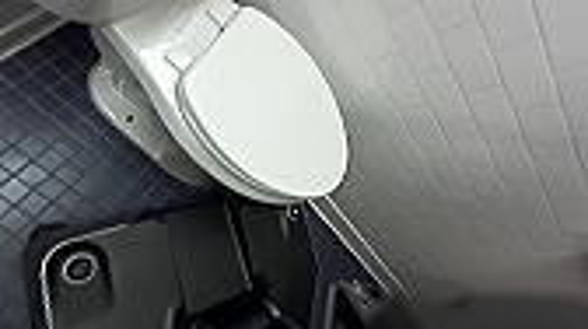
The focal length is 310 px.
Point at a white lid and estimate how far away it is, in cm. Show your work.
Position in the image: (260, 106)
Endpoints: (212, 53), (338, 179)
Size in the image = sqrt((338 - 212)^2 + (179 - 53)^2) = 178 px
True size: about 40.4 cm
Distance from the camera = focal length * true size / size in the image = 310 * 40.4 / 178 = 70.4 cm
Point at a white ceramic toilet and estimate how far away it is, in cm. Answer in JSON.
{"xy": [208, 85], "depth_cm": 58.1}
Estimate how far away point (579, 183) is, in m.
0.680
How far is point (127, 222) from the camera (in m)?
0.675
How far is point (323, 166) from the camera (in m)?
0.755
